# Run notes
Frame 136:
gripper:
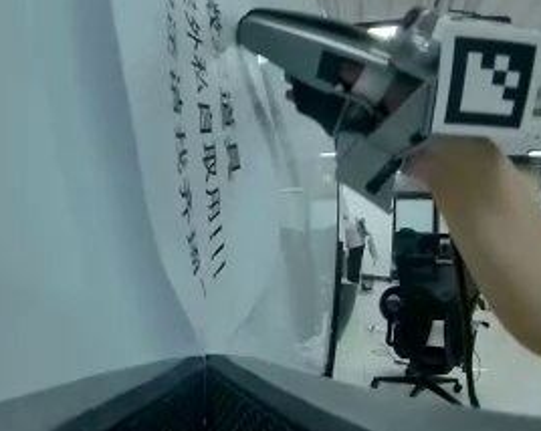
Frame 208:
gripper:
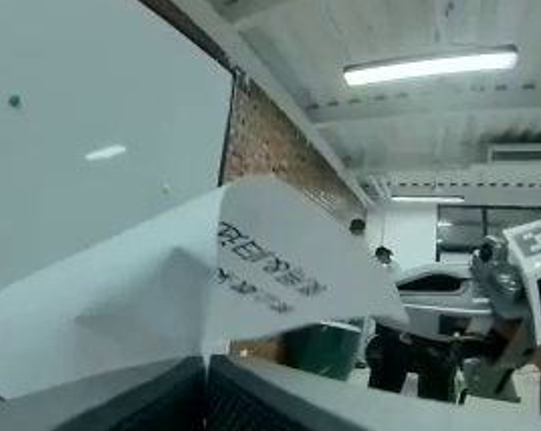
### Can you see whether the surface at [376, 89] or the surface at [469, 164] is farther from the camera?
The surface at [469, 164]

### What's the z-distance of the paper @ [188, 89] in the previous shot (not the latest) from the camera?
About 0.149 meters

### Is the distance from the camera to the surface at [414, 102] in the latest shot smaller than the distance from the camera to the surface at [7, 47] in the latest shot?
No

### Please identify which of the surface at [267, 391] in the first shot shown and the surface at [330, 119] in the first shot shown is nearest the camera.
The surface at [267, 391] in the first shot shown

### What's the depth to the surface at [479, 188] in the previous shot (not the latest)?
About 0.205 meters

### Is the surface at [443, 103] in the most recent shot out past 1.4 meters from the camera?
Yes

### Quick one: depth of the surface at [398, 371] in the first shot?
About 2.164 meters

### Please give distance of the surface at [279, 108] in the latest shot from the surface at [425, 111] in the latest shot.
About 1.530 meters

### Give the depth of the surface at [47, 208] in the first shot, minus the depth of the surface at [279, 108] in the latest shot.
-2.572 meters

